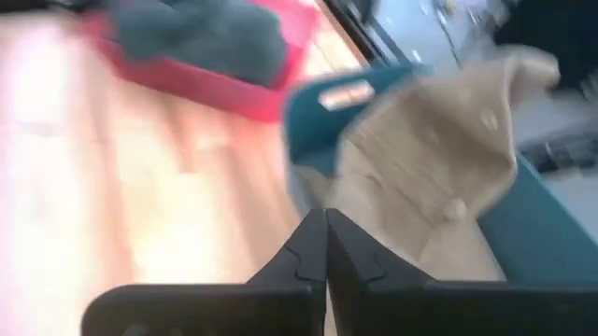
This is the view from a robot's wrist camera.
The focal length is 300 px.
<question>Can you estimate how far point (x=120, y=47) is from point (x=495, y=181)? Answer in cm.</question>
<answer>Approx. 37.3 cm</answer>
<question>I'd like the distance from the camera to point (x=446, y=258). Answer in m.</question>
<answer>Approx. 0.200 m</answer>
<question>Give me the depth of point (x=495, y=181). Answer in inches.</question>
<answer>Approx. 7.7 in</answer>
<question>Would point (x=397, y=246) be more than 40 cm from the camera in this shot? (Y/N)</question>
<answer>N</answer>
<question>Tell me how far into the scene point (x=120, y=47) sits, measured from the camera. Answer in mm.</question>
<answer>Approx. 325 mm</answer>
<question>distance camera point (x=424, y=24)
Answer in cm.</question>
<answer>Approx. 210.8 cm</answer>
